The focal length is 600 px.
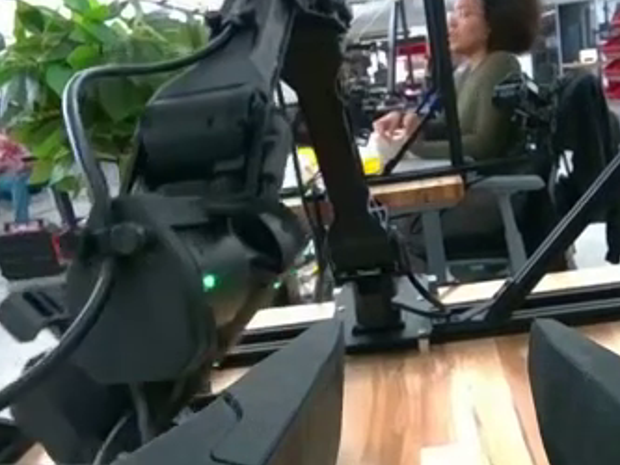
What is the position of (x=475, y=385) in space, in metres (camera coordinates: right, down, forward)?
(0.169, 0.156, 0.594)

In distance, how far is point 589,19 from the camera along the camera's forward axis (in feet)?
15.198

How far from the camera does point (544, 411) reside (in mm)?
92

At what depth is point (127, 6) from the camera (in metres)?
0.569

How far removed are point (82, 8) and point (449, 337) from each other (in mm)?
503

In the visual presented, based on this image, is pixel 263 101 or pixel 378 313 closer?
pixel 263 101

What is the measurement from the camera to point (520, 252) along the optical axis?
1554mm

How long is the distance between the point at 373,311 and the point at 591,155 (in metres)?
1.270

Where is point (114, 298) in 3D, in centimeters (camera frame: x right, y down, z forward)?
(-9.1, 3.1, 29.9)

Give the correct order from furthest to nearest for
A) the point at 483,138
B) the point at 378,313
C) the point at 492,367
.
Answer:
1. the point at 483,138
2. the point at 378,313
3. the point at 492,367

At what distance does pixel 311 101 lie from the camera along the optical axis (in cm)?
56.9

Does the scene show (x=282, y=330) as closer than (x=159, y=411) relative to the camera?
No

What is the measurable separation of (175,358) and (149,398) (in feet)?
0.114

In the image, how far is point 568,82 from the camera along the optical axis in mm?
1688

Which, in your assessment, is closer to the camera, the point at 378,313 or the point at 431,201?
the point at 378,313

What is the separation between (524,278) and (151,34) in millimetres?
469

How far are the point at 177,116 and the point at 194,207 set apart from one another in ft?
0.194

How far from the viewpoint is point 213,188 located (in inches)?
12.95

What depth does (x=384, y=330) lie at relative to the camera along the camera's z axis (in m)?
0.715

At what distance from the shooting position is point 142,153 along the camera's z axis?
347 millimetres

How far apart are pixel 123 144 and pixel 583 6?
5.009 metres

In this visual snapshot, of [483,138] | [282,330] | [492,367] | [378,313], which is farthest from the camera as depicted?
[483,138]

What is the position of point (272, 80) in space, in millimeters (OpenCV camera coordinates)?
(-21, -89, 363)
